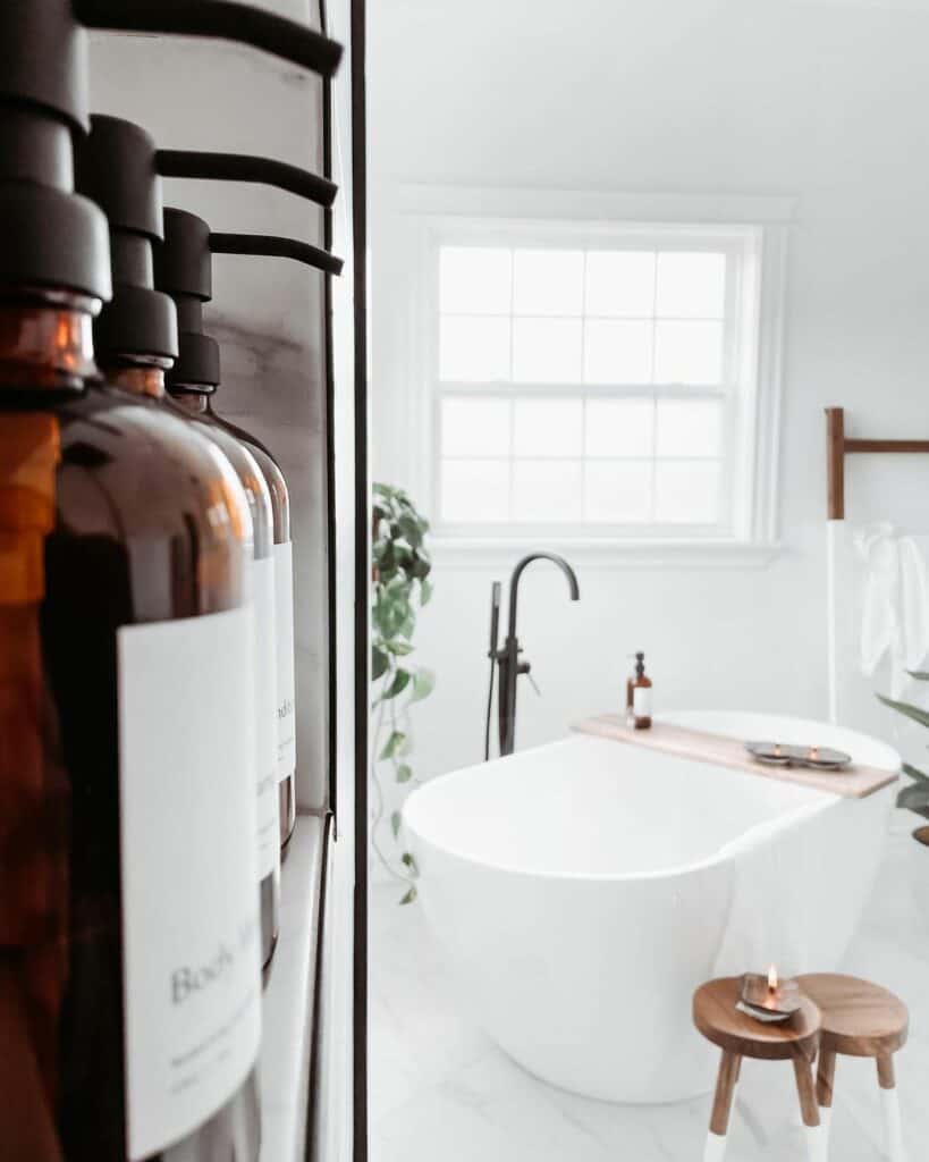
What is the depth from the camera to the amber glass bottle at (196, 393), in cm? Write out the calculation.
Edges: (164, 221), (294, 769)
Actual size parallel to the image plane ≈ 20.9 cm
Size in pixels = √((294 − 164)² + (769 − 221)²) = 563 px
Focal length ≈ 980 px
Distance = focal length × actual size / size in pixels = 980 × 20.9 / 563 = 36.4 cm
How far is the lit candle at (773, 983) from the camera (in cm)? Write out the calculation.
Edges: (772, 964), (772, 1006)
Actual size parallel to the image plane ≈ 7.3 cm
Size in pixels = 1006 − 964 = 42 px
Distance = focal length × actual size / size in pixels = 980 × 7.3 / 42 = 170.3 cm
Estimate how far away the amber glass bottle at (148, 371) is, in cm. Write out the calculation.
Edges: (77, 157), (278, 897)
Actual size parallel to the image plane ≈ 19.0 cm
Size in pixels = √((278 − 77)² + (897 − 157)²) = 767 px
Distance = focal length × actual size / size in pixels = 980 × 19.0 / 767 = 24.3 cm
